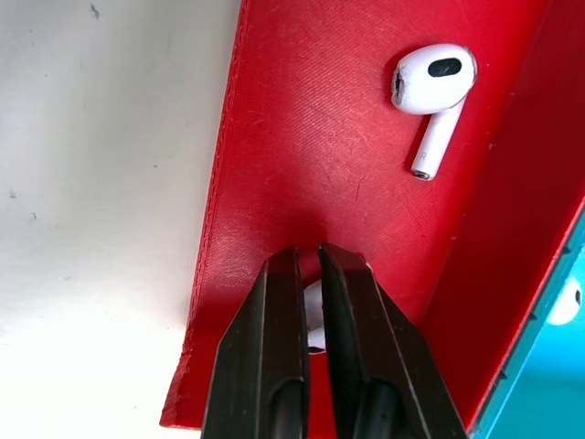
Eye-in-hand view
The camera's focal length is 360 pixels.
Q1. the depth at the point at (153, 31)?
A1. Around 8 centimeters.

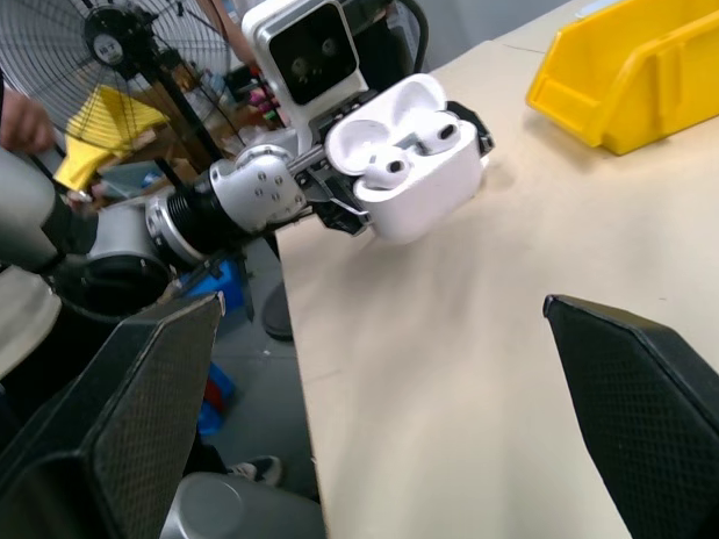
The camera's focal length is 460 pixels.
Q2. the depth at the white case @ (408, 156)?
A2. Around 18 centimeters.

